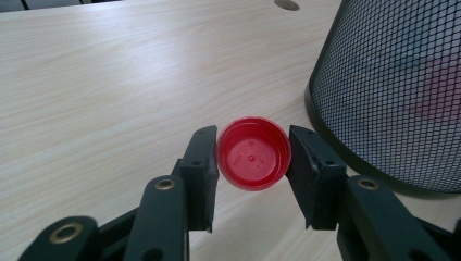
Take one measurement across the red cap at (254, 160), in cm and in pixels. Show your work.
True size ~ 2.9 cm
Edge pixels: (254, 116), (254, 190)
Apparent size = 190 - 116 = 74 px
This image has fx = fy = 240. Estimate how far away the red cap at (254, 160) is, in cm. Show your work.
Distance = focal length * true size / apparent size = 240 * 2.9 / 74 = 9.4 cm
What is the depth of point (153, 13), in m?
0.33
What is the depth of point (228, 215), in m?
0.17
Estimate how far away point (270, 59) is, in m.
0.30
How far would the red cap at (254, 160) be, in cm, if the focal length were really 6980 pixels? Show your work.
Distance = focal length * true size / apparent size = 6980 * 2.9 / 74 = 273.5 cm
